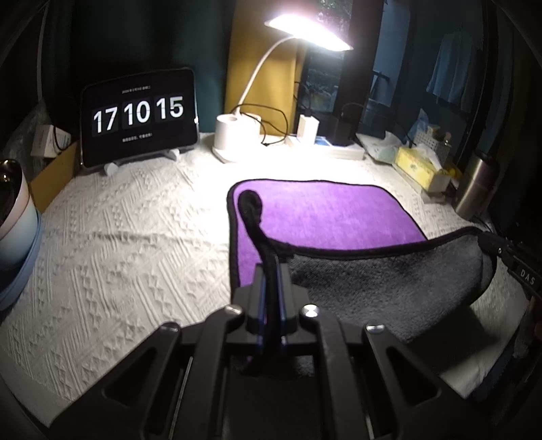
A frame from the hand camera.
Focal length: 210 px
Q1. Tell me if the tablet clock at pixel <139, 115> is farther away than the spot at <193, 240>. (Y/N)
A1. Y

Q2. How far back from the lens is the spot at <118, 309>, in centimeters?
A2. 14.2 cm

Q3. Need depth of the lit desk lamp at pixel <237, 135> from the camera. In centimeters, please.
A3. 36.8 cm

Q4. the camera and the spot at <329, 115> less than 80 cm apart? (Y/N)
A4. Y

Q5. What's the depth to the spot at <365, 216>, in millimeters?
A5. 290 mm

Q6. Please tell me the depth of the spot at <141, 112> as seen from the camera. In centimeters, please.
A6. 30.6 cm

